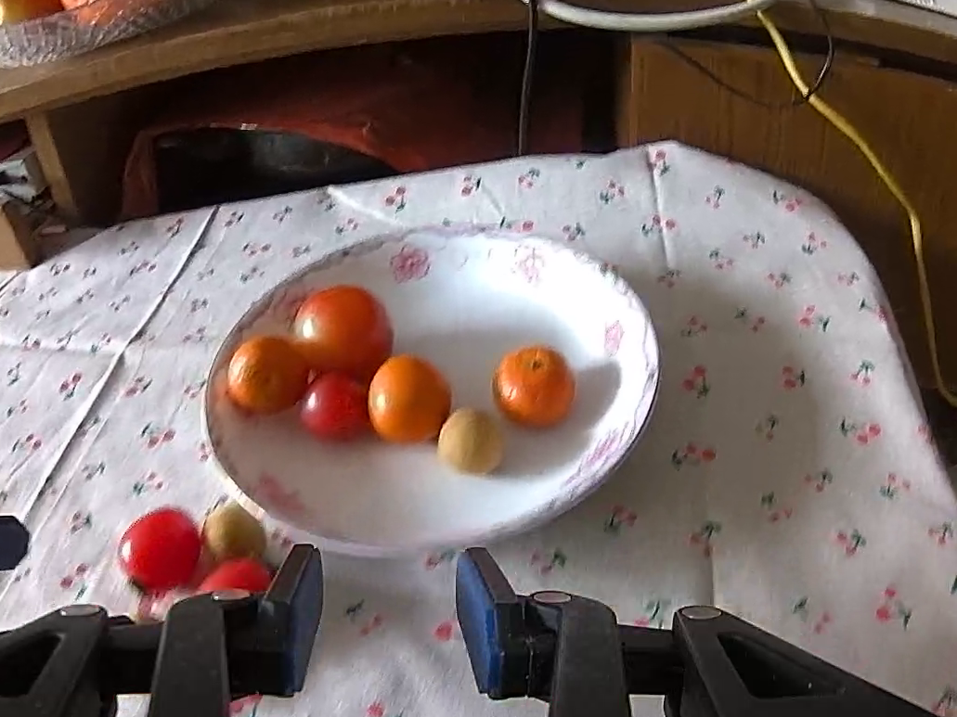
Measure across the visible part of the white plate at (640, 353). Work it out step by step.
True size ≈ 17.6 cm
Opposite edges: (203, 408), (657, 371)
Apparent size = sqrt((657 - 203)^2 + (408 - 371)^2) = 456 px
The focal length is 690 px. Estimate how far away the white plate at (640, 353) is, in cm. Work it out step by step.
Depth = focal length * true size / apparent size = 690 * 17.6 / 456 = 26.6 cm
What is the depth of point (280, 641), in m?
0.096
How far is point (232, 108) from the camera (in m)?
0.472
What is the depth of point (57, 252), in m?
0.463
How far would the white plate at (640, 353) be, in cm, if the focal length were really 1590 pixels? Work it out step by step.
Depth = focal length * true size / apparent size = 1590 * 17.6 / 456 = 61.4 cm
